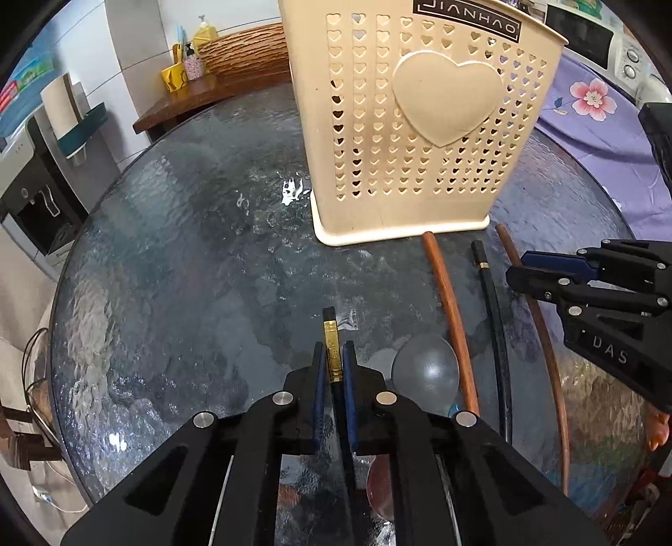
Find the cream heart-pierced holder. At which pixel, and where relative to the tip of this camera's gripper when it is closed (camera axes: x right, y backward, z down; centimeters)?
(420, 125), offset (3.8, 3.4, -10.6)

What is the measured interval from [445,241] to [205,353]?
0.562 feet

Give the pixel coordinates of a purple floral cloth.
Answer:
[596,125]

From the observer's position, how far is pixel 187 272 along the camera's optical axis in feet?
0.538

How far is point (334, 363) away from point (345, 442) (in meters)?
0.040

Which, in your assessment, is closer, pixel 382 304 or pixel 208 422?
pixel 208 422

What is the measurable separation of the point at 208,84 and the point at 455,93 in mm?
785

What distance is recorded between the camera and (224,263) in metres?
0.166

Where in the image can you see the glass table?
(189, 273)

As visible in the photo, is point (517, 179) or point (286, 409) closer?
point (286, 409)

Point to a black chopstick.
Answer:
(331, 344)

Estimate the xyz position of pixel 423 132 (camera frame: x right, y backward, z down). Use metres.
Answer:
(0.040, -0.100, -0.070)

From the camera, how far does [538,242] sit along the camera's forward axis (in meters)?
0.166

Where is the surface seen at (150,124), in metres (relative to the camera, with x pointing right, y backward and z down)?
(-0.517, -0.475, -0.442)

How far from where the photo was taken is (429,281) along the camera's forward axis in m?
0.151

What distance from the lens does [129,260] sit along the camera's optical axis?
0.575 feet

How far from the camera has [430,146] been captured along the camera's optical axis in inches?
4.27

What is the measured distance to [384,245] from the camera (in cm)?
16.7

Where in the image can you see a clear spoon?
(424, 370)

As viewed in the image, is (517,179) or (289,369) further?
(517,179)

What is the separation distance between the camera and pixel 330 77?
0.075 metres

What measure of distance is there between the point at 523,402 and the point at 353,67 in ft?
0.604
